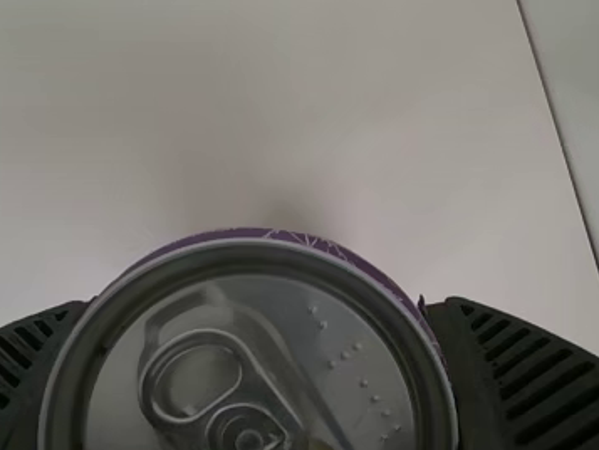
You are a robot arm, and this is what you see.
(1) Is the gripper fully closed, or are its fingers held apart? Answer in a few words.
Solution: Open, with fingers apart
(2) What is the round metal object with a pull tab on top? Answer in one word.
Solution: Can
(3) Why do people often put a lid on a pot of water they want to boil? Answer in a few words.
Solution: To heat it faster
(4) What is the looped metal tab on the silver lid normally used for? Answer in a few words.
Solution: Opening the drink
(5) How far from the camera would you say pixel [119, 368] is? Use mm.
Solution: 84 millimetres.
